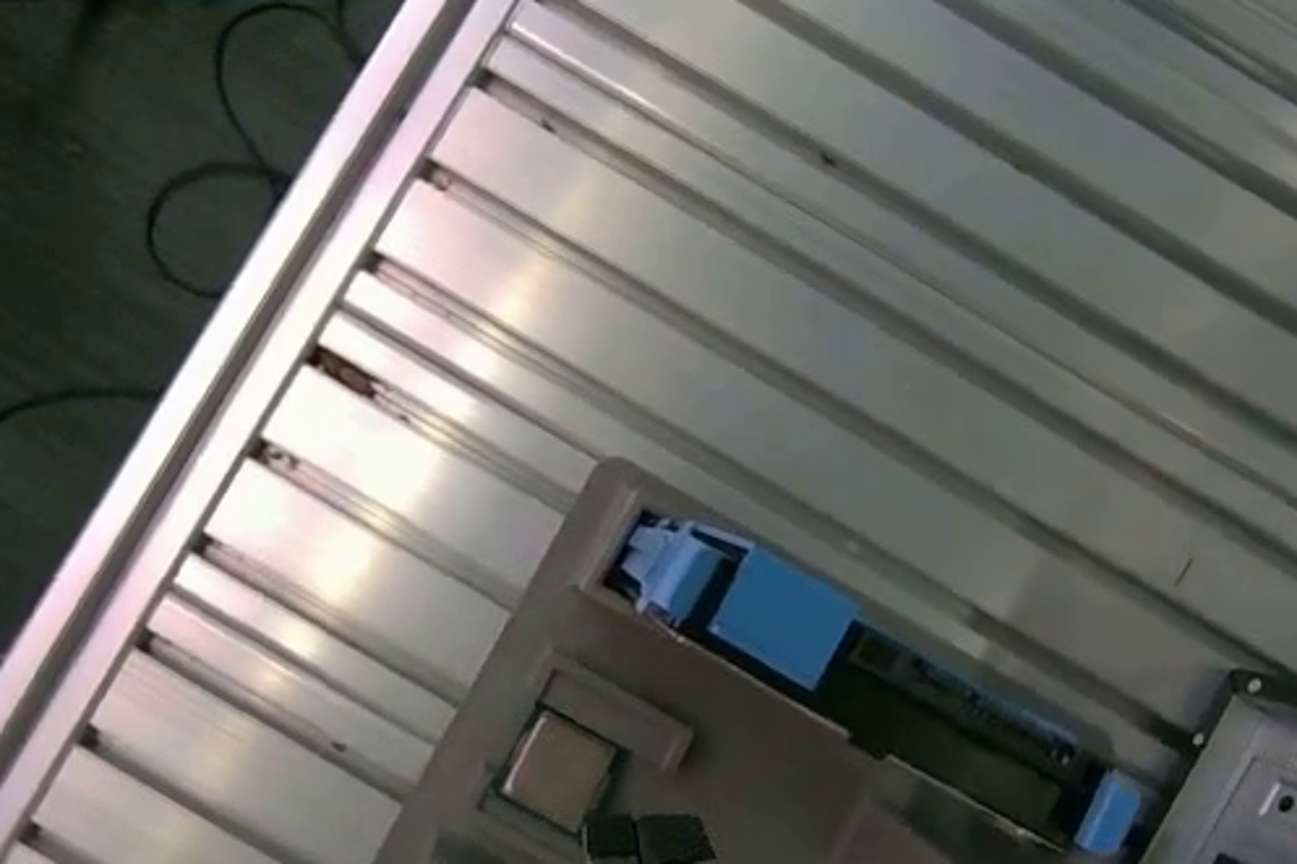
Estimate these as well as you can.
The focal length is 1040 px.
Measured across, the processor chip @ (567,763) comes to 3.3 cm.
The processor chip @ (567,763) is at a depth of 35.9 cm.
